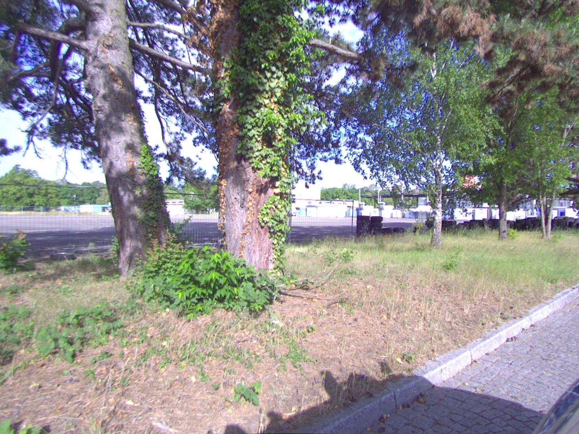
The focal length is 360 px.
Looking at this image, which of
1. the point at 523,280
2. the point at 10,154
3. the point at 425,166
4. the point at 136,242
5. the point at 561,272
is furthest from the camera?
the point at 425,166

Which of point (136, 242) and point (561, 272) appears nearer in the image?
point (136, 242)

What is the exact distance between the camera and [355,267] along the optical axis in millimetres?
7271

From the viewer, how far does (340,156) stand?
12103 mm

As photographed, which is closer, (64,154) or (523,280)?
(523,280)

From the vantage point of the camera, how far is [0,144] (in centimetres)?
1138

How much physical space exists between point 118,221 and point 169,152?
5.50m

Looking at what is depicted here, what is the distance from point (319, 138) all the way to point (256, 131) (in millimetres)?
8848

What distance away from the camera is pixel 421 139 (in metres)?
14.8

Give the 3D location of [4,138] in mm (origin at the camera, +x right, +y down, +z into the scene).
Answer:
(-9043, -2394, 11350)

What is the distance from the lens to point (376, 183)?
1412 cm

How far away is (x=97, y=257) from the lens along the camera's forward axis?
27.1 ft

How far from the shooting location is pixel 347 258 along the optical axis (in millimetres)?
8131

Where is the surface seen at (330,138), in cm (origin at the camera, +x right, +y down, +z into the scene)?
(133, -242, 1151)

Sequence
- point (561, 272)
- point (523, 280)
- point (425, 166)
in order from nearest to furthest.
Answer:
point (523, 280)
point (561, 272)
point (425, 166)

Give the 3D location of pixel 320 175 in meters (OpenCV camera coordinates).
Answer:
(1.17, -1.48, 13.38)

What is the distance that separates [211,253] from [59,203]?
8.79 meters

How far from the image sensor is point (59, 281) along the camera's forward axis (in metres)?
5.86

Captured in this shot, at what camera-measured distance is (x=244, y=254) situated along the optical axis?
454 cm

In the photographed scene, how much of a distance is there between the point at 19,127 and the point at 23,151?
31.2 inches

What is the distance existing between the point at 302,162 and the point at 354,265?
19.9ft

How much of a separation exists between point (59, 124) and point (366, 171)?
10.2m

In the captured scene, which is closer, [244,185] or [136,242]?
[244,185]
